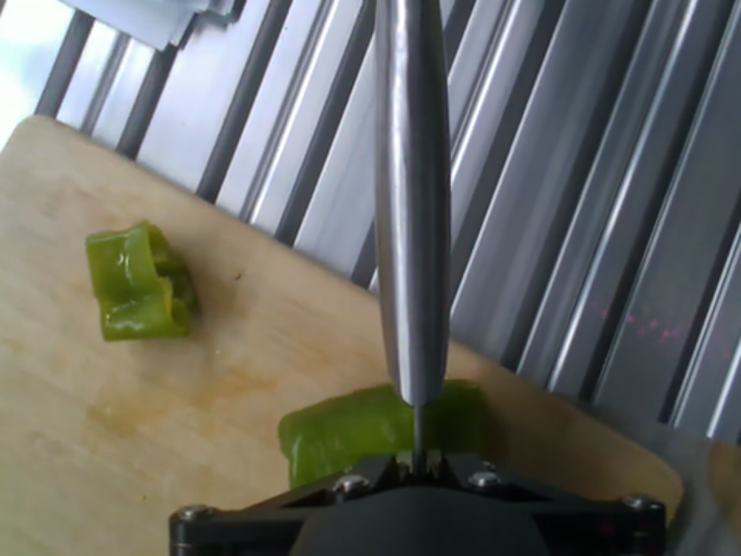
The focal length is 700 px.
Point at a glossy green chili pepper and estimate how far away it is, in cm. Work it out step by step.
Location: (141, 278)
Opposite edges: (131, 229), (153, 337)
Apparent size = √((153 − 131)² + (337 − 229)²) = 110 px
True size ≈ 4.4 cm
Distance from the camera = focal length × true size ÷ apparent size = 700 × 4.4 ÷ 110 = 28.0 cm
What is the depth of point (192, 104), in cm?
32.1
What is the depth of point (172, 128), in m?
0.320
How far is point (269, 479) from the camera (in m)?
0.300
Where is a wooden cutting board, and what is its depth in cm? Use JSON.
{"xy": [96, 433], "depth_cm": 29.7}
